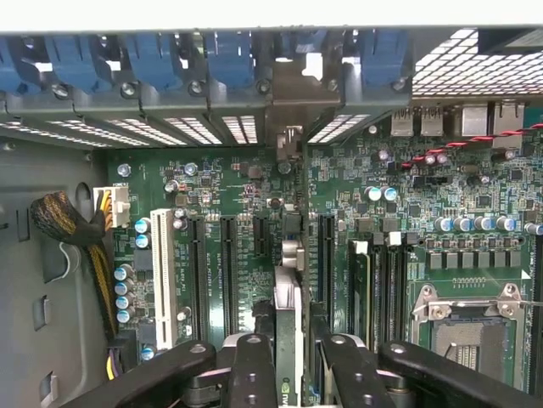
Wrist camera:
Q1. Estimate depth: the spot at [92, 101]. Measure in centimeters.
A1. ~9.9 cm

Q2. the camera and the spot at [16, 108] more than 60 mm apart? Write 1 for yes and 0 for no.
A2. 1

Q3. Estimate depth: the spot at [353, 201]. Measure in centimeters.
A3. ~21.2 cm

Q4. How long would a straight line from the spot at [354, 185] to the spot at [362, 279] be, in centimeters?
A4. ~5.8 cm

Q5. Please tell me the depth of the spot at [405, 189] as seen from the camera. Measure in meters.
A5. ~0.213 m

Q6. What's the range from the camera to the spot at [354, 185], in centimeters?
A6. ~21.2 cm

